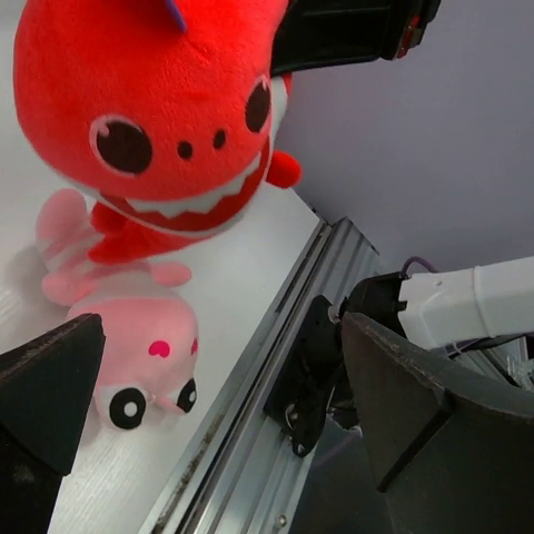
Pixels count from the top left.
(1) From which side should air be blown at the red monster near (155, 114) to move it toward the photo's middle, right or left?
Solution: Left
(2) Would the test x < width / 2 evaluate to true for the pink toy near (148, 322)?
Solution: Yes
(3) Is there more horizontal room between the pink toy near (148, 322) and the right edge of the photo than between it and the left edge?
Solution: Yes
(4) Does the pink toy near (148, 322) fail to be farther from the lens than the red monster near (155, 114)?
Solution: No
